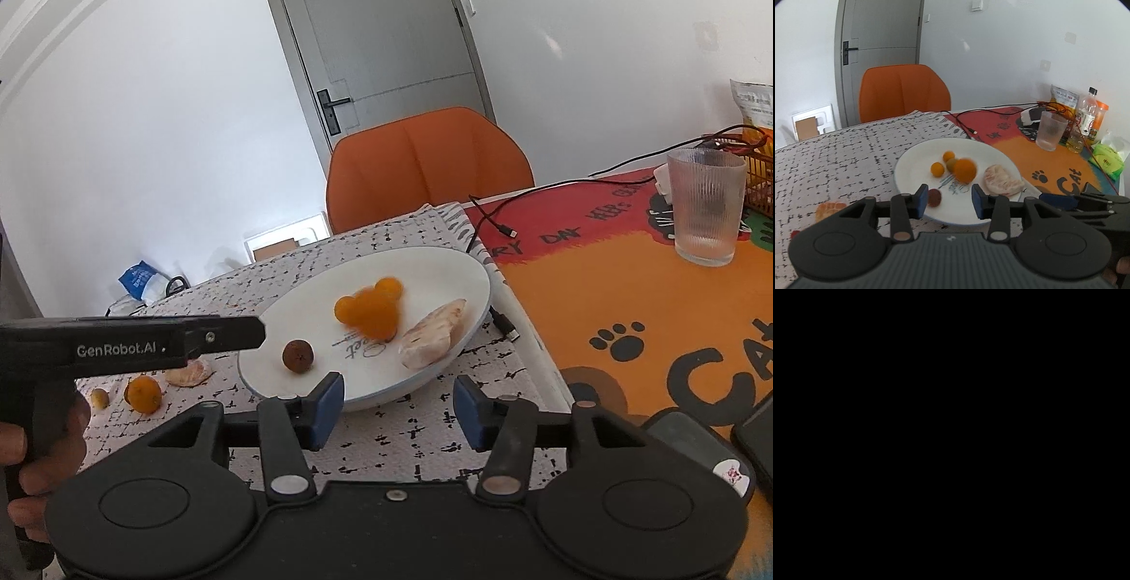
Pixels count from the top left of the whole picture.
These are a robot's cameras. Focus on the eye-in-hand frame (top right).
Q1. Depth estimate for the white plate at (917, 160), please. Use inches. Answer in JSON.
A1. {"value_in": 11.6}

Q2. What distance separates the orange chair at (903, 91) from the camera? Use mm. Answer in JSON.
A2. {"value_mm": 762}

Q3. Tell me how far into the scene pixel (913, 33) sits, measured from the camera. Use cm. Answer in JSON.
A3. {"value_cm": 139.1}

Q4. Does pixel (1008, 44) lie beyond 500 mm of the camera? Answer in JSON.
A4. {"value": true}

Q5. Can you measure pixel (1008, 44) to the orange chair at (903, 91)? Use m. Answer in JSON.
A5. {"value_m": 0.628}

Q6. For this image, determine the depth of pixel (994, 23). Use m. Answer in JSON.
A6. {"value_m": 0.758}

